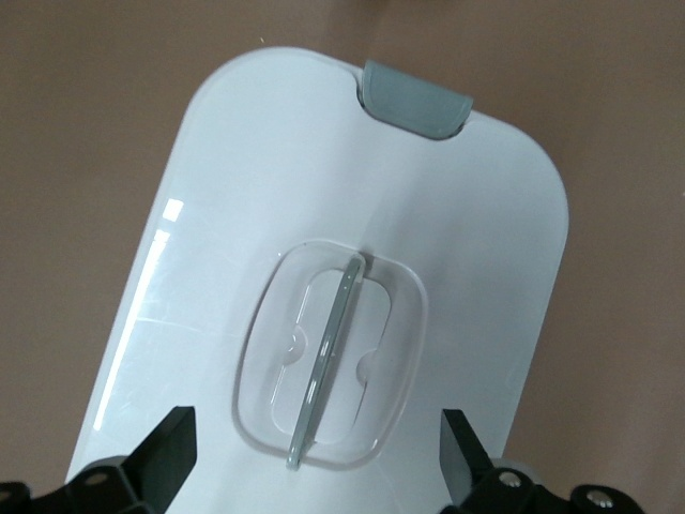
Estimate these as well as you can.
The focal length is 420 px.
[request] teleop here, will the grey clip located at (398, 99) fit between the pads at 3 in open?
(a) Yes
(b) No
[reply] a
